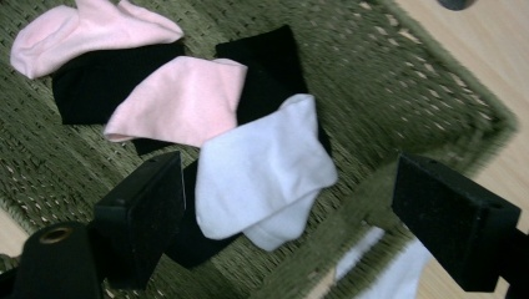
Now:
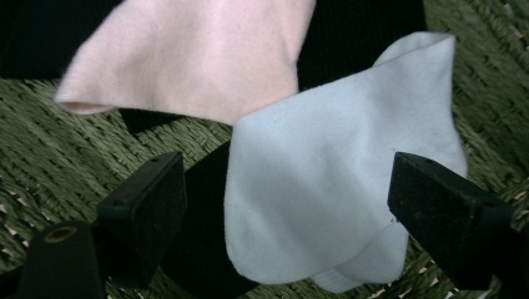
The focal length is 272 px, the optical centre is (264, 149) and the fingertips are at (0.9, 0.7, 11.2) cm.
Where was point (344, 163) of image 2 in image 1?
[263, 164]
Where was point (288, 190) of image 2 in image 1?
[231, 180]
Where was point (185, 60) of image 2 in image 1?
[173, 111]
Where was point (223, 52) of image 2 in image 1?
[195, 107]
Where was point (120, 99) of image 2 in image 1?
[137, 132]
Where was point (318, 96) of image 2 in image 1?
[247, 128]
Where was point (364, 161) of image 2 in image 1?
[275, 163]
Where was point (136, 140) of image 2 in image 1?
[141, 159]
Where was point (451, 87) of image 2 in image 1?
[316, 121]
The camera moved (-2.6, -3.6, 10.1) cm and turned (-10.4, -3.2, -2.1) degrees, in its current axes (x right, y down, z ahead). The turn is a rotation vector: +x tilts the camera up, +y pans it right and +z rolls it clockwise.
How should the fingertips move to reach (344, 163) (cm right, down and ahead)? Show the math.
Same point in image 1: (263, 164)
Lens distortion: small
Without the rotation = (263, 164) rotated by (10.4, 3.2, 2.1) degrees = (279, 115)
Parallax in x = 279 - 344 = -65 px
Pixels from centre = 279 - 264 = 15 px
Depth = (focal length * move right - pixels from centre * move ahead) / parallax = (272 * (-2.6) - 15 * 10.1) / (-65) = (-707.2 - 151.5) / (-65) = -858.7 / (-65) = 13.2 cm
Right of the camera = (x - centre x) * depth / focal length = (344 - 264) * 13.2 / 272 = 3.9 cm
Down from the camera = (y - centre y) * depth / focal length = (163 - 149) * 13.2 / 272 = 0.7 cm
From the fingertips = (right, down, depth) - fingertips = (3.9, 0.7, 13.2) - (0.9, 0.7, 11.2) = (3.0, 0.0, 2.0) cm
Between the fingers? no
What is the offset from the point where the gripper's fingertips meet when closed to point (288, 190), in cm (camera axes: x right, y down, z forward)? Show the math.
Same point in image 1: (231, 180)
Lens distortion: small
Without the rotation = (231, 180) rotated by (10.4, 3.2, 2.1) degrees = (246, 129)
Parallax in y = 129 - 190 = -61 px
Pixels from centre = 129 - 149 = -20 px
Depth = (focal length * move down - pixels from centre * move ahead) / parallax = (272 * (-3.6) - (-20) * 10.1) / (-61) = (-979.2 - (-202)) / (-61) = -777.2 / (-61) = 12.7 cm
Right of the camera = (x - centre x) * depth / focal length = (288 - 264) * 12.7 / 272 = 1.1 cm
Down from the camera = (y - centre y) * depth / focal length = (190 - 149) * 12.7 / 272 = 1.9 cm
From the fingertips = (right, down, depth) - fingertips = (1.1, 1.9, 12.7) - (0.9, 0.7, 11.2) = (0.2, 1.2, 1.5) cm
Between the fingers? maybe
